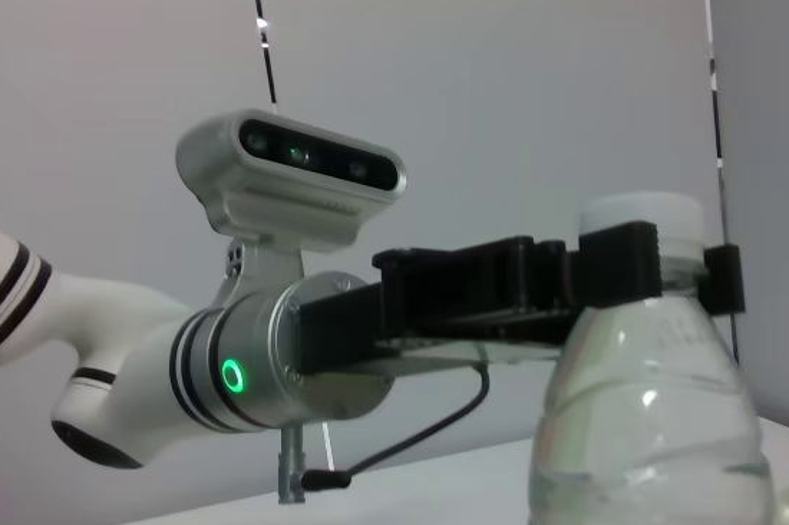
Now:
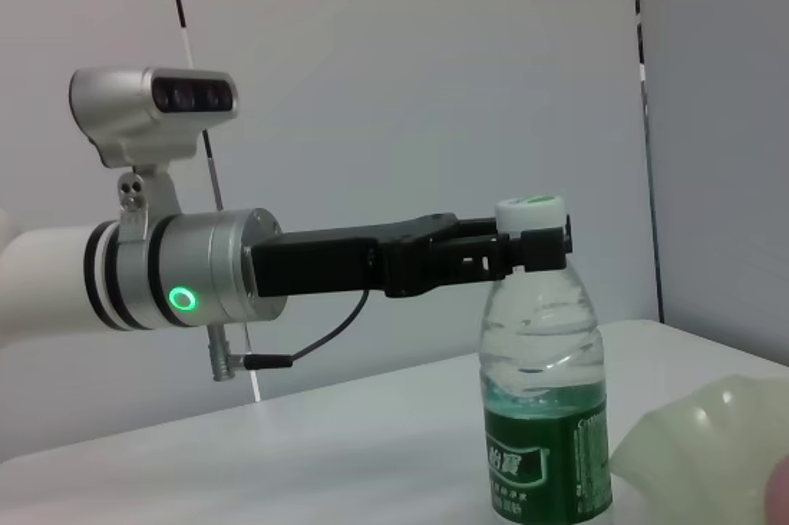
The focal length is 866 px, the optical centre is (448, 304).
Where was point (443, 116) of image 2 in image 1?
[521, 192]
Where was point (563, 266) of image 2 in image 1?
moved
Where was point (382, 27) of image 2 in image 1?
[464, 106]
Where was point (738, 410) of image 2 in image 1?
out of view
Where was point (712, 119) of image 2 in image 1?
out of view
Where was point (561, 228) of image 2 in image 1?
moved
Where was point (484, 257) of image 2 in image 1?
moved
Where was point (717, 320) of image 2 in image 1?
out of view
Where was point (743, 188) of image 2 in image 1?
out of view
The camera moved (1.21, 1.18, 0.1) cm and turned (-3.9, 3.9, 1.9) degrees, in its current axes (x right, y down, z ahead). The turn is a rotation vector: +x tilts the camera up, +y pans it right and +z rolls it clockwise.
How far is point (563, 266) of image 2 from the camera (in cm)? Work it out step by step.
Match in image 1: it moved, so can't triangulate
Estimated depth ≈ 39.5 cm
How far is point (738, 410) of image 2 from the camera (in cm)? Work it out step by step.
Match in image 1: out of view, so can't triangulate
Estimated depth ≈ 47.7 cm
